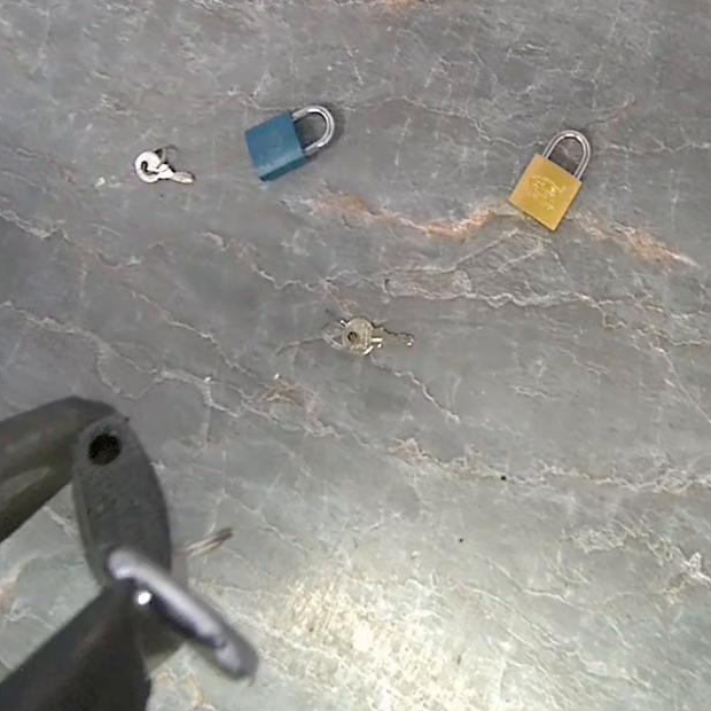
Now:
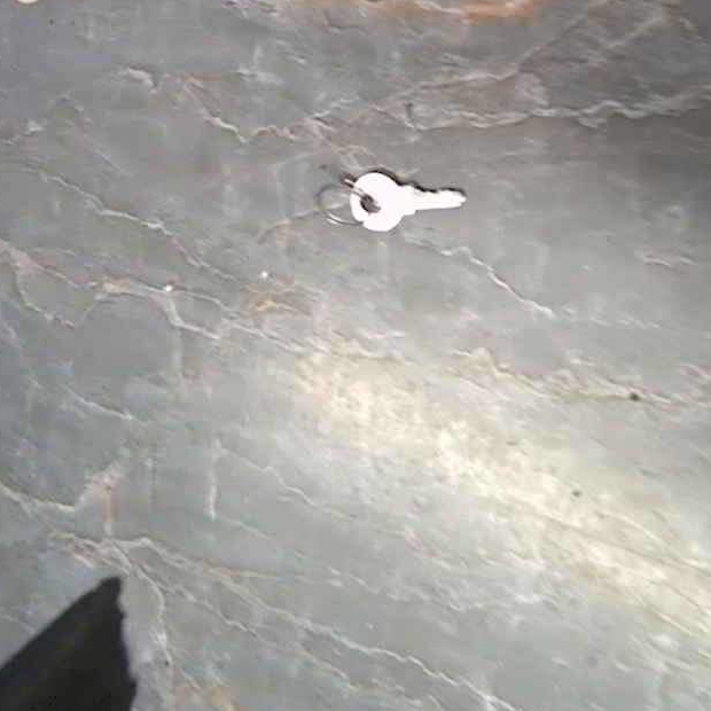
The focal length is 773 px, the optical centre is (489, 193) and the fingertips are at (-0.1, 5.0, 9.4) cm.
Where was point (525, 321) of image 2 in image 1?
[441, 423]
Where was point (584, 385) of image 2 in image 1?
[473, 468]
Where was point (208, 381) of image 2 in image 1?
[224, 445]
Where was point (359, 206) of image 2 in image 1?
[346, 338]
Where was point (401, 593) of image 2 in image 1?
[336, 606]
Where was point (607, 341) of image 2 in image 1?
[490, 440]
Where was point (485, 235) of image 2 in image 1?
[423, 365]
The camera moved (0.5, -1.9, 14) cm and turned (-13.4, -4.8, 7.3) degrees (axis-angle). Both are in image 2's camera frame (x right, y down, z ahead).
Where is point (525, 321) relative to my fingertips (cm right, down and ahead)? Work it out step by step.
Match in image 1: (441, 423)
Lens distortion: small, but non-square pixels can throw off triangulation
Depth ≈ 21.2 cm
Right of the camera ≈ 1.0 cm
Down from the camera ≈ 3.3 cm
From the fingertips = (right, down, depth) - fingertips = (1.0, 3.3, 21.2) - (-0.1, 5.0, 9.4) = (1.1, -1.7, 11.8) cm
Would the fingertips close on that exact spot? no
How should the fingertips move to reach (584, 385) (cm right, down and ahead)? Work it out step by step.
Match in image 1: (473, 468)
Lens distortion: small, but non-square pixels can throw off triangulation
Depth ≈ 20.9 cm
Right of the camera ≈ 2.6 cm
Down from the camera ≈ 4.9 cm
From the fingertips = (right, down, depth) - fingertips = (2.6, 4.9, 20.9) - (-0.1, 5.0, 9.4) = (2.7, -0.1, 11.5) cm
Would the fingertips close on that exact spot? no
